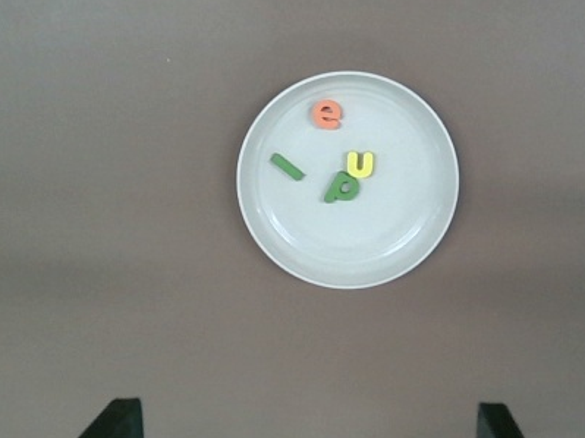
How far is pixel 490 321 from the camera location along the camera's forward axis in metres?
0.552

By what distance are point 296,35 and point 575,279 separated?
353 mm

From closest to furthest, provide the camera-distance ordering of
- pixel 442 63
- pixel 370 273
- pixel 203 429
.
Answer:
pixel 442 63
pixel 370 273
pixel 203 429

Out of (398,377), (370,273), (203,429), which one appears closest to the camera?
(370,273)

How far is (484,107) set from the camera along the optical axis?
499mm

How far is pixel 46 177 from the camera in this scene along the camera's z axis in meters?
0.556

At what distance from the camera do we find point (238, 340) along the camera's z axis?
23.00 inches

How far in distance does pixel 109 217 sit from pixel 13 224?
93 millimetres

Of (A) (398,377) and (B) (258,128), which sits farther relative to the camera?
(A) (398,377)

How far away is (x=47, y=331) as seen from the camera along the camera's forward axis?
60.1 cm

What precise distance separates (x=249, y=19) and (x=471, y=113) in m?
0.214

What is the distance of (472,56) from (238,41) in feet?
0.684

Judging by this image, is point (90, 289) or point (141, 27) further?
point (90, 289)

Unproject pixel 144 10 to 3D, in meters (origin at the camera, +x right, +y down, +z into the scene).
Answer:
(-0.128, -0.182, 0.507)

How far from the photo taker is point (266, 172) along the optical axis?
52.8cm

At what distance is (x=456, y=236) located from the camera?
1.748ft

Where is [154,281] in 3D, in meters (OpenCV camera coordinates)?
(-0.134, 0.062, 0.576)

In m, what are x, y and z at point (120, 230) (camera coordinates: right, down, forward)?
(-0.163, 0.011, 0.564)

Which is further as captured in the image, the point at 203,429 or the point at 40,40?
the point at 203,429

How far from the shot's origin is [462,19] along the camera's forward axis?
1.579 feet

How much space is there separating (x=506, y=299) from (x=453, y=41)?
25.4 cm

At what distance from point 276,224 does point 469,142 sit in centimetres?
19.6

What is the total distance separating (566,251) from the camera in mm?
525
